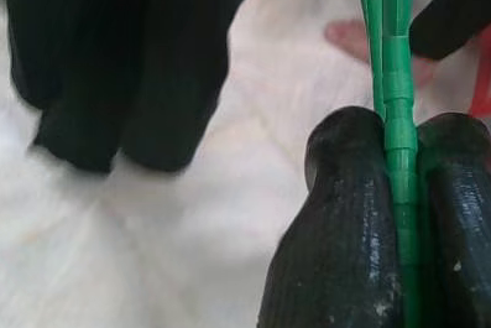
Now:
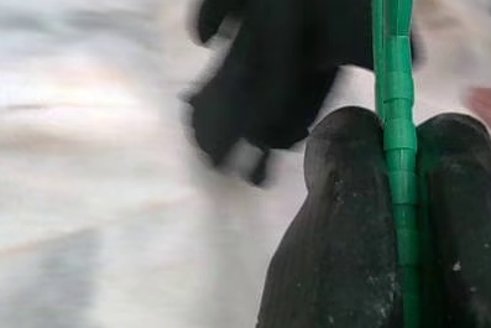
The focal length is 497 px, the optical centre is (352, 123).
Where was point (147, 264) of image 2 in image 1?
[48, 293]
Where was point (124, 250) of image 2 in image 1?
[16, 289]
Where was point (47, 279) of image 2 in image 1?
out of view
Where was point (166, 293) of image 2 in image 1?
[79, 314]
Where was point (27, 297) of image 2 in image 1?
out of view
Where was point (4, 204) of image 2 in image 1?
out of view
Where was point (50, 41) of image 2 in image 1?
out of view
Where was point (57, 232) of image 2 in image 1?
out of view
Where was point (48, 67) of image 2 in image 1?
out of view
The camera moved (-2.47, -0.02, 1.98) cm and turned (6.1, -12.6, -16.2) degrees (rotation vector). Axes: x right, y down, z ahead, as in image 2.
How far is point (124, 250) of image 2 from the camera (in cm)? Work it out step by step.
Same point in image 1: (16, 289)
Lens distortion: small
Without the rotation = (16, 289) rotated by (-6.1, 12.6, 16.2) degrees = (113, 247)
Shift in x = 113 - 124 = -11 px
Pixels from centre = 113 - 352 = -239 px
Depth = (focal length * move right - pixels from centre * move ahead) / shift = (497 * (-2.47) - (-239) * 1.98) / (-11) = (-1227.59 - (-473.22)) / (-11) = -754.37 / (-11) = 68.6 cm
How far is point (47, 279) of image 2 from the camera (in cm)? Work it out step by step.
Same point in image 1: out of view, so can't triangulate
Estimated depth: about 63.6 cm
